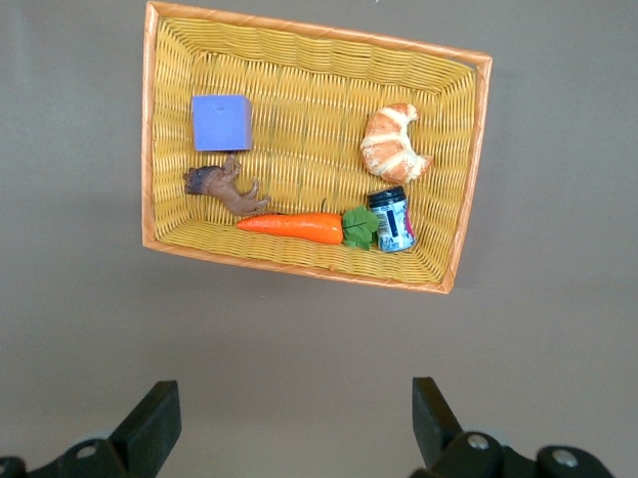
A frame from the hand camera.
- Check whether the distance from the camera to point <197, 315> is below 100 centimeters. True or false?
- True.
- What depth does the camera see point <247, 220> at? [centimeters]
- That's 52.4 centimeters.
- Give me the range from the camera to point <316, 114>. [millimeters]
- Depth: 512 millimeters.
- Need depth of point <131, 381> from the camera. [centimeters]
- Maybe 58.9 centimeters.
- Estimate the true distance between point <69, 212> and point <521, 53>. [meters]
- roughly 0.634 meters
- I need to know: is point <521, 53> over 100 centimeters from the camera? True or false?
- False.
